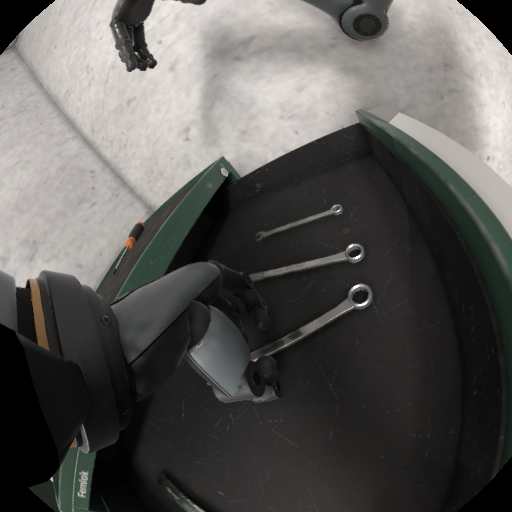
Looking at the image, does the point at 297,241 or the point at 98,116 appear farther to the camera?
the point at 98,116

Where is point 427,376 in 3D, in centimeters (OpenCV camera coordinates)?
(11.3, 7.9, 7.5)

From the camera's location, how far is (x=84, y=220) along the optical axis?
18.64 inches

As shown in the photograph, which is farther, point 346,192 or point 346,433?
point 346,192

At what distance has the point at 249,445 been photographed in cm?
10.9

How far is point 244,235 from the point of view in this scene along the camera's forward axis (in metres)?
0.343

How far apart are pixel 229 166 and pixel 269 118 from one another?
0.162 meters

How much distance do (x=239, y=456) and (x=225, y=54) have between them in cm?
65.7

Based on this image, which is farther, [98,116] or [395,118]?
[98,116]

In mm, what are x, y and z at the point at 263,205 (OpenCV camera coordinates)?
(15, -100, 378)

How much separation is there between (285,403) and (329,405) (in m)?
0.036

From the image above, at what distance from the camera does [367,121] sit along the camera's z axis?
200 millimetres

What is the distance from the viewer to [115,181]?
0.588 m

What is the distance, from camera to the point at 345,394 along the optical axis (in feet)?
0.344

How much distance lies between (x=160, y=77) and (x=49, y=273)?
0.590 meters

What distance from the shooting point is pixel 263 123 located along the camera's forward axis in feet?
1.334

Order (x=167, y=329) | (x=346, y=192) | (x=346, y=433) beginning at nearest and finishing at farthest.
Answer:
(x=167, y=329) < (x=346, y=433) < (x=346, y=192)

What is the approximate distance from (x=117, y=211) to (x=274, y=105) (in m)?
0.627

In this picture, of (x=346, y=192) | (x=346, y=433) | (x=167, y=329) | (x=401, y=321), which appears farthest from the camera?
(x=346, y=192)

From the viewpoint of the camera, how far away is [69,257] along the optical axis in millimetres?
414

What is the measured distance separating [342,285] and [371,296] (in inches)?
1.36

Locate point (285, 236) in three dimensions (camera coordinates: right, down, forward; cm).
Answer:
(4.1, -2.7, 26.9)

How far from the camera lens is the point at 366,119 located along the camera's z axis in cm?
19.9
